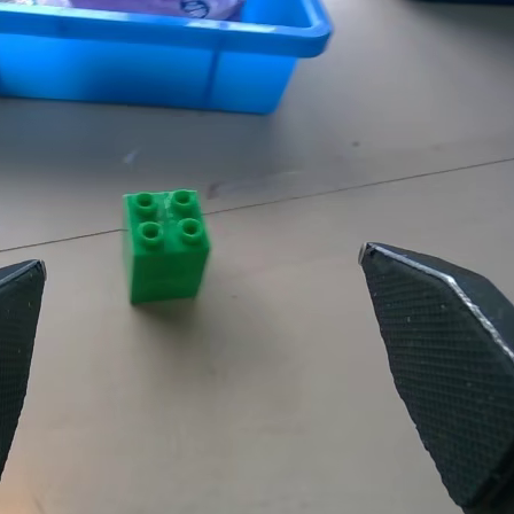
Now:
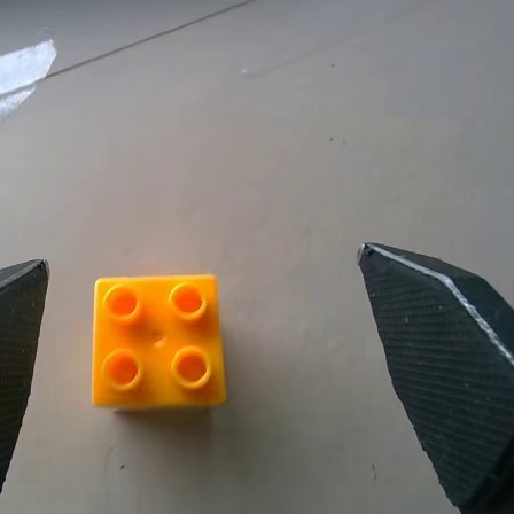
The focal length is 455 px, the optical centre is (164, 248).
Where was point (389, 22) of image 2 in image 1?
[321, 261]
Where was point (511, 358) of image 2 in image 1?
on the gripper
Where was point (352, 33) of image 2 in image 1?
[285, 266]
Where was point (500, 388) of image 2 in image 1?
on the gripper
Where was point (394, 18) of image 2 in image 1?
[326, 259]
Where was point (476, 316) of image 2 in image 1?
on the gripper
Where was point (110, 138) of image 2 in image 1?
hidden
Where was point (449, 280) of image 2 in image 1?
on the gripper
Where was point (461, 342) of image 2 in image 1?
on the gripper
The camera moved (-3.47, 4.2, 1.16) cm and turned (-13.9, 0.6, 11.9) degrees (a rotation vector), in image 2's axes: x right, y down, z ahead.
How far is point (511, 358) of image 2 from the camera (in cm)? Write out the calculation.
Same point in image 1: it moves with the camera, so can't triangulate
Depth ≈ 6.0 cm
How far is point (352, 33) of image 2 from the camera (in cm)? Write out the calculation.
Same point in image 1: (285, 266)
Lens distortion: small
With the camera's turn undone = (285, 266) rotated by (13.9, -0.6, -11.9) degrees = (273, 129)
Disparity in y = 129 − 33 = 96 px
Pixels from centre = 129 − 248 = -119 px
Depth = (focal length × move down − pixels from centre × move ahead) ÷ disparity = (455 × 4.2 − (-119) × 1.16) ÷ 96 = (1911 − (-138.04)) ÷ 96 = 2049.04 ÷ 96 = 21.3 cm
